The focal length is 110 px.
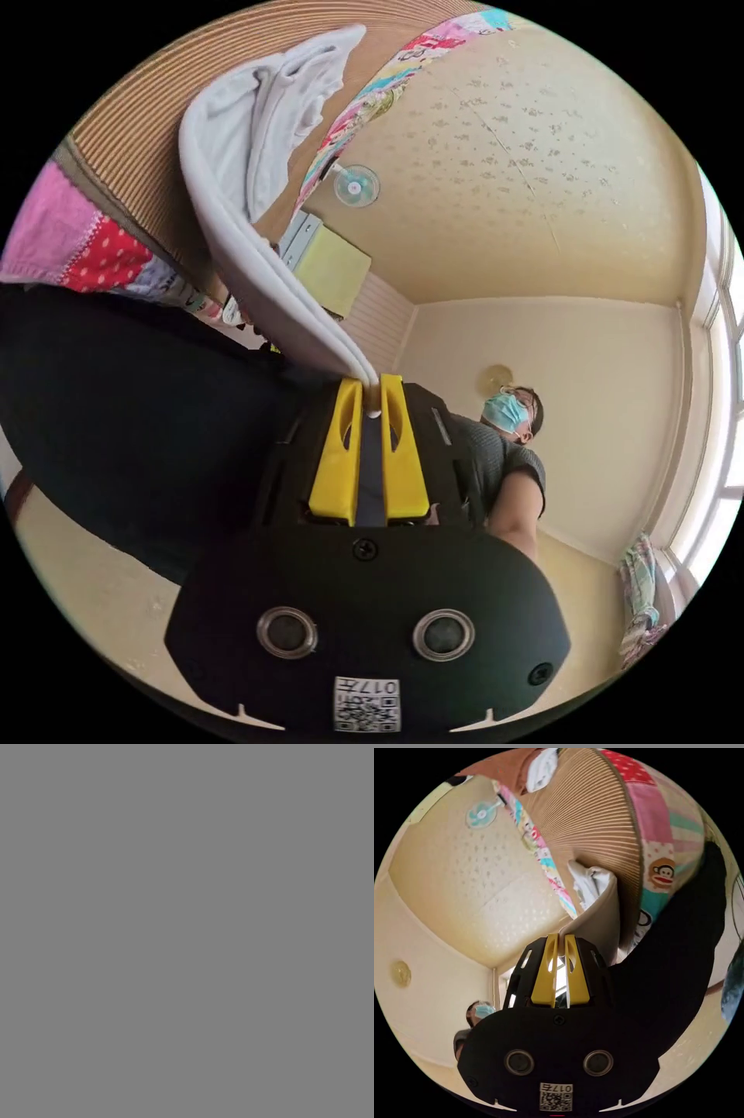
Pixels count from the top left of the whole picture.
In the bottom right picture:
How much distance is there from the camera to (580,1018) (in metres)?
0.04

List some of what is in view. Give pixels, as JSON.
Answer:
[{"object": "colourful patchwork blanket", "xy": [667, 836]}, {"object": "mat", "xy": [589, 818]}, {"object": "fan", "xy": [481, 814]}, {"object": "mask", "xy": [478, 1014]}, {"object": "dark garment", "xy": [678, 956]}]

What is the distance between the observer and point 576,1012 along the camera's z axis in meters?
0.05
